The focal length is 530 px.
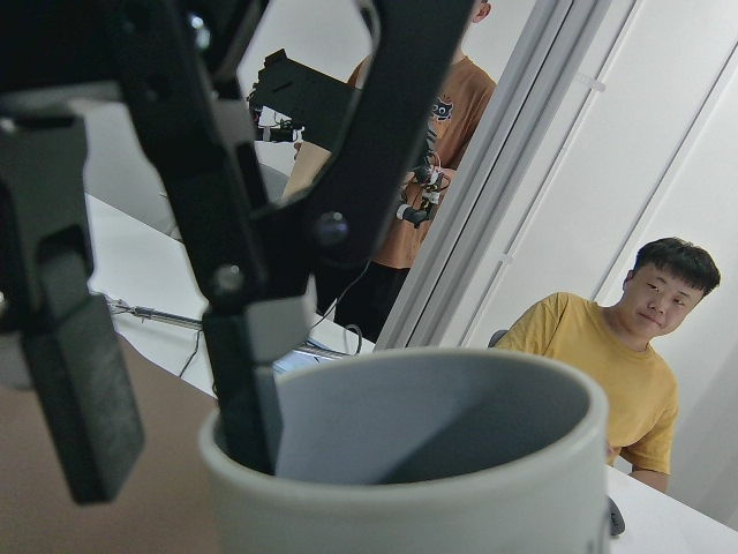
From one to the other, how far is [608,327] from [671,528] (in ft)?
1.761

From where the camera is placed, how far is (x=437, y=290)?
54.7 cm

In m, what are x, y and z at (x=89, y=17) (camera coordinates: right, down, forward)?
(-0.042, -0.038, 0.079)

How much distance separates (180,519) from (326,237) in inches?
18.65

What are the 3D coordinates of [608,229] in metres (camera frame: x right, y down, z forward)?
(1.026, -0.199, 2.299)

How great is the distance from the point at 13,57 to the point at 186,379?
0.855 metres

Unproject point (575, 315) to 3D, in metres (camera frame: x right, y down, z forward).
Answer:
(0.572, 0.112, 1.484)

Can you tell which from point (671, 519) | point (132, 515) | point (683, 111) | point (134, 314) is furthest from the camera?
point (683, 111)

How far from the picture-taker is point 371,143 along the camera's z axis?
0.302ft

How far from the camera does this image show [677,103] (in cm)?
215.5

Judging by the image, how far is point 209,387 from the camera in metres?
0.875

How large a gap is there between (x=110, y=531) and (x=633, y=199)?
2.311 meters

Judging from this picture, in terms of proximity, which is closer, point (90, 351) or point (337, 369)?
point (90, 351)

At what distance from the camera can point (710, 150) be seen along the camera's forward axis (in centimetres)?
215.7

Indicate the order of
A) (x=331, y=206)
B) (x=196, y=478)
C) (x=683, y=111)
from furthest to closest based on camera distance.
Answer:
(x=683, y=111) > (x=196, y=478) > (x=331, y=206)

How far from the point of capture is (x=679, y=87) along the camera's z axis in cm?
214.3

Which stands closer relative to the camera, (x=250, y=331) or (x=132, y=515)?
(x=250, y=331)

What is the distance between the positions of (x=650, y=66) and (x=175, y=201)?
2515 mm

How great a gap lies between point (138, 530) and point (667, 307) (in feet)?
4.324

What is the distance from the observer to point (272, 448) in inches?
4.78

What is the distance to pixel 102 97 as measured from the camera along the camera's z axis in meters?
0.085

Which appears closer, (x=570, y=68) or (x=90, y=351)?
(x=90, y=351)

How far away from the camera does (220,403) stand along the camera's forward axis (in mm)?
115
